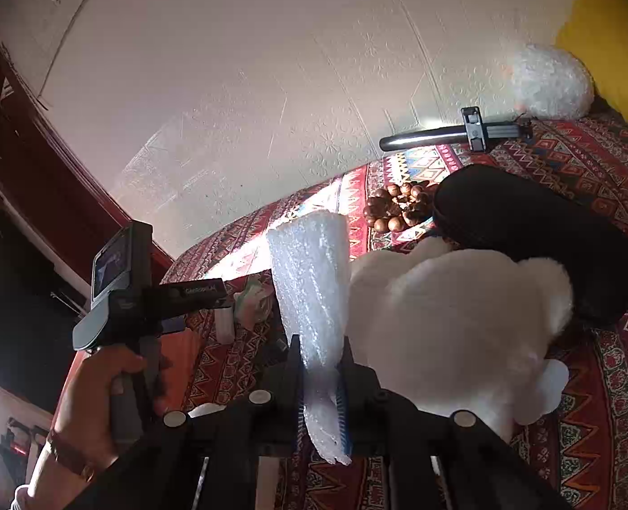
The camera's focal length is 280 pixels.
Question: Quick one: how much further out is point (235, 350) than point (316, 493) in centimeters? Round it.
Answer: 18 centimeters

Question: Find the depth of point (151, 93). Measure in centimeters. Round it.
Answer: 50 centimeters

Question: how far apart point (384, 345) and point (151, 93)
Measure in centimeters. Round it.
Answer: 71 centimeters

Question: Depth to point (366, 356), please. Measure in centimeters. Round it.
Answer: 16 centimeters

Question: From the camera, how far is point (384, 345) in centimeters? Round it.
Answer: 16 centimeters

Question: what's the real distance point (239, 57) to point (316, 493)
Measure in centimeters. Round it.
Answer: 67 centimeters

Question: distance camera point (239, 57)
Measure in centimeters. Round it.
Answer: 44 centimeters

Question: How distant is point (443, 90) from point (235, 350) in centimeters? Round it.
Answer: 58 centimeters

